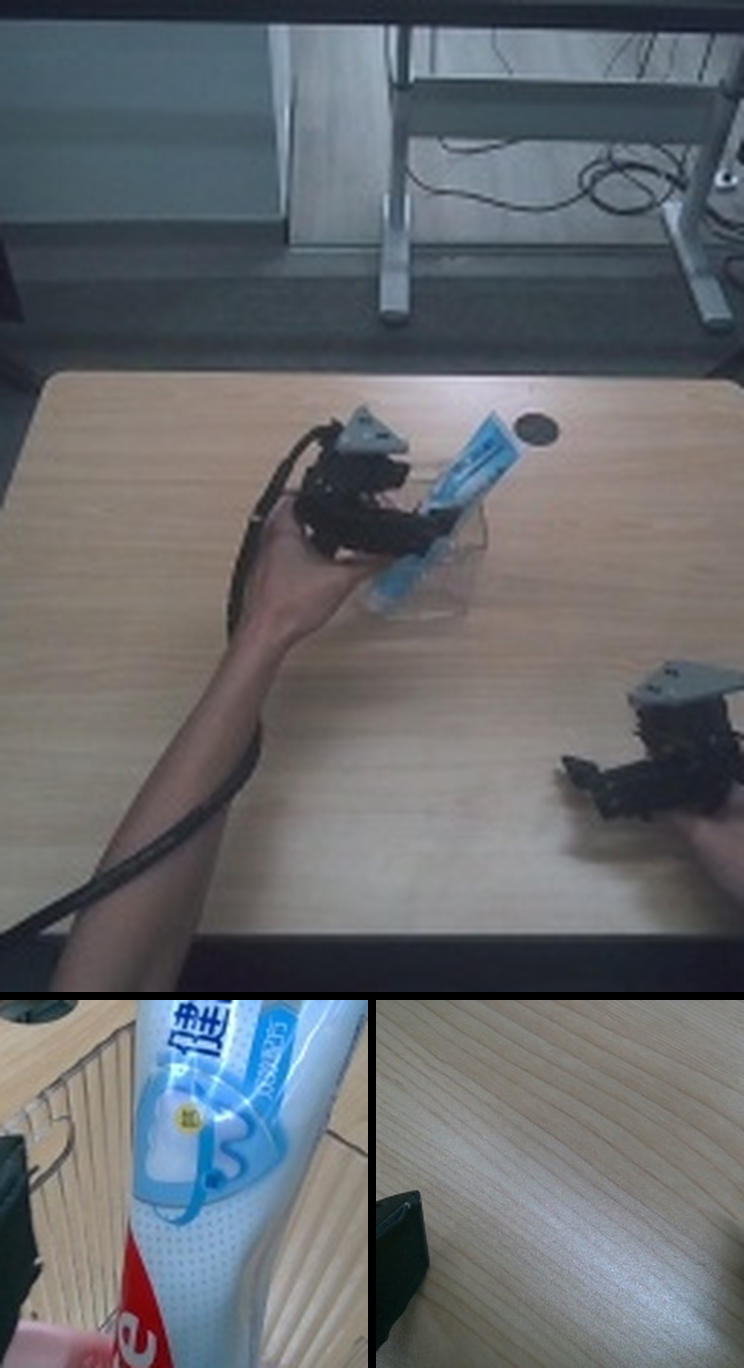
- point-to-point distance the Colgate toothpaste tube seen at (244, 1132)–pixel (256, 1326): 45mm
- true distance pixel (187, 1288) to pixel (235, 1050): 46mm
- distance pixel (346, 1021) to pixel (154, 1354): 73mm
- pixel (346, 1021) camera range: 119mm
